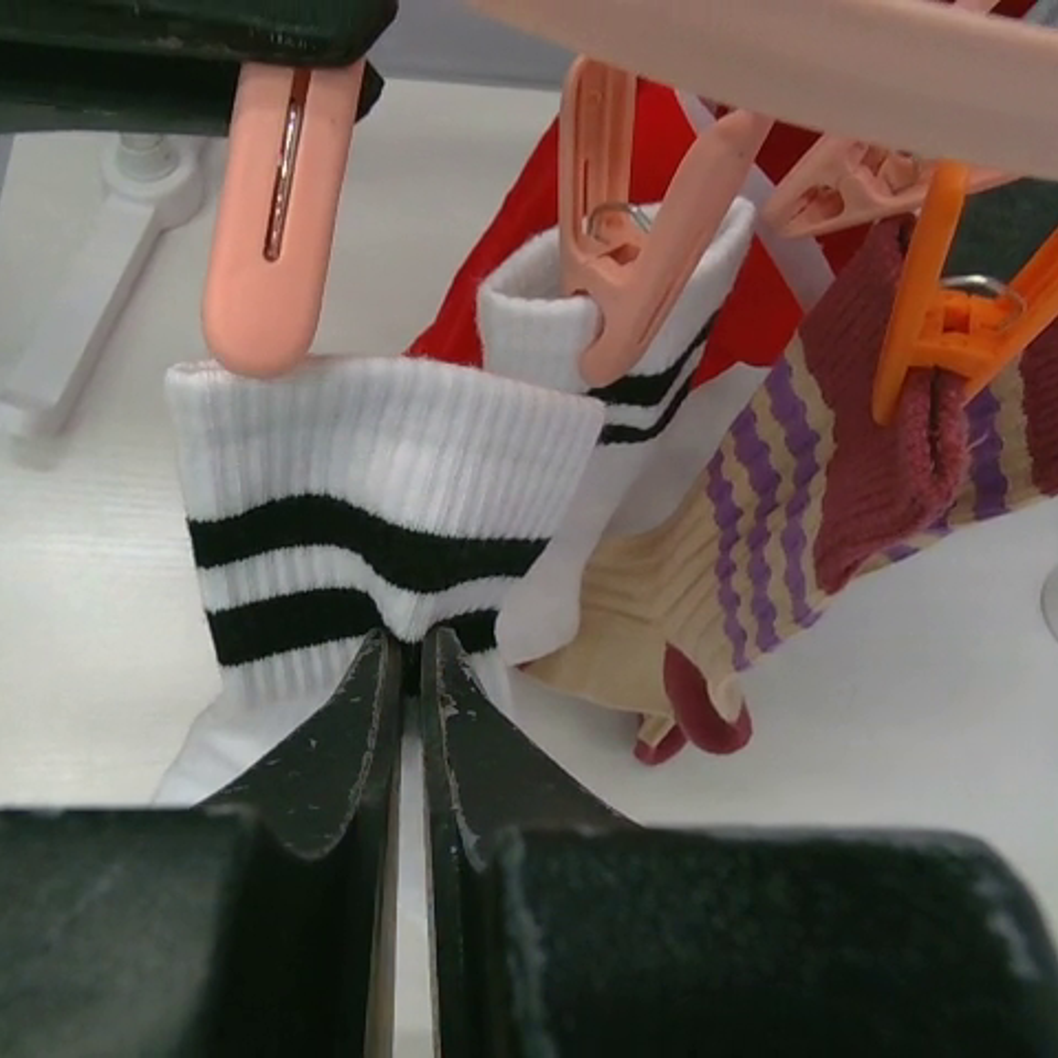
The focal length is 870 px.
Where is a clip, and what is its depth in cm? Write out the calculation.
Location: (292, 120)
Opposite edges: (249, 375), (302, 69)
Size in pixels = √((302 - 249)² + (375 - 69)²) = 311 px
Real size ≈ 3.9 cm
Depth = focal length × real size / size in pixels = 870 × 3.9 / 311 = 10.9 cm
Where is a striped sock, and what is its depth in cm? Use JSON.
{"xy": [364, 494], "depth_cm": 13.1}
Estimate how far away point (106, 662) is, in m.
0.42
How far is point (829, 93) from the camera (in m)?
0.10
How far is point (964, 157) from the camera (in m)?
0.11
